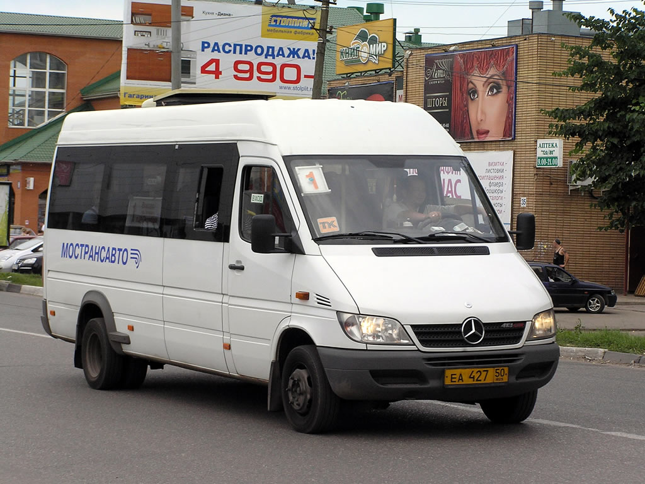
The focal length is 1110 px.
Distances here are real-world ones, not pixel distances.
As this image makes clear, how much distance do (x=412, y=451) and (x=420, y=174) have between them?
2.42 m

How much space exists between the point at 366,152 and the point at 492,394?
218cm

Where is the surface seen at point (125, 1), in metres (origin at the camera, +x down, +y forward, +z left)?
(-8.77, 40.38, 7.18)

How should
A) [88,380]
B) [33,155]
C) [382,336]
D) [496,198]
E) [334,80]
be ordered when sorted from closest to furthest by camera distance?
[382,336] < [88,380] < [496,198] < [334,80] < [33,155]

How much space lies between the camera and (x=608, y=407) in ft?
32.3

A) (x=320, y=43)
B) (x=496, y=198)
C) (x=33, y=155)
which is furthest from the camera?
(x=33, y=155)

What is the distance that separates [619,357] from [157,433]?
8252mm

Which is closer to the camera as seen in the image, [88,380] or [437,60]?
[88,380]

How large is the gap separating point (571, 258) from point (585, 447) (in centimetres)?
2609

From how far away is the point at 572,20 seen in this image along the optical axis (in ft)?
59.6

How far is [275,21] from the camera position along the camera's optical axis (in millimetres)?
42219

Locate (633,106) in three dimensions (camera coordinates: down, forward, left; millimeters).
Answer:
(-2033, 16562, -4655)

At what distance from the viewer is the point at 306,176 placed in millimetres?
8516

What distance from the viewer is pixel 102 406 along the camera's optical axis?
970cm

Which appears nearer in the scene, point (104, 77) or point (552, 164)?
point (552, 164)

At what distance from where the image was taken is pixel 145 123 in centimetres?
1052

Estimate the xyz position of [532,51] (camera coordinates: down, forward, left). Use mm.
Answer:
(-5518, 32031, -6083)

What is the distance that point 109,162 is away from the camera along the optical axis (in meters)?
11.0

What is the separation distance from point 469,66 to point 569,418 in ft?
84.4

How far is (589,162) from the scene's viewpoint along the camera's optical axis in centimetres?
1747

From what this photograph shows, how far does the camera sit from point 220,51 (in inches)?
1631

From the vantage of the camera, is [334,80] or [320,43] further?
[334,80]

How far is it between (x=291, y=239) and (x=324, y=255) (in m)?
0.37
